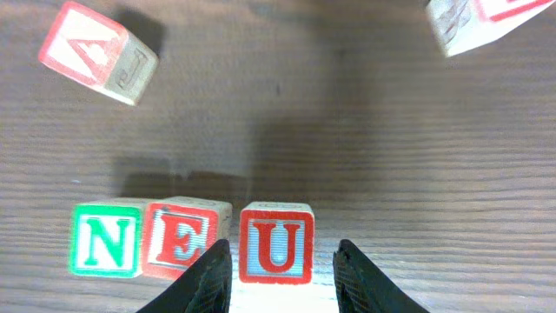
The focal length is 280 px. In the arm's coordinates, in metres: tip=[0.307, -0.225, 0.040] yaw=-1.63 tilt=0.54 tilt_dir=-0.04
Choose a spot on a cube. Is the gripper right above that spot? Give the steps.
Cube: pixel (276, 223)
Spot straight below the gripper: (277, 245)
Gap right in the picture ≈ -0.001 m
Gap up in the picture ≈ 0.009 m
Picture right, in the arm's axes = (cos(yaw), sin(yaw)) = (cos(-1.63), sin(-1.63)) = (-0.059, -0.998)
Picture up, in the arm's axes = (-sin(yaw), cos(yaw)) = (0.998, -0.059)
Move = gap right · picture right + gap up · picture up = -0.001 · (-0.059, -0.998) + 0.009 · (0.998, -0.059) = (0.009, 0.000) m
Goal = tip + move = (0.307, -0.225) + (0.009, 0.000) = (0.316, -0.225) m
Length of the move = √(0.009² + 0.000²) = 0.009 m
Lined up (within 0.02 m)? 0.009 < 0.02, so yes
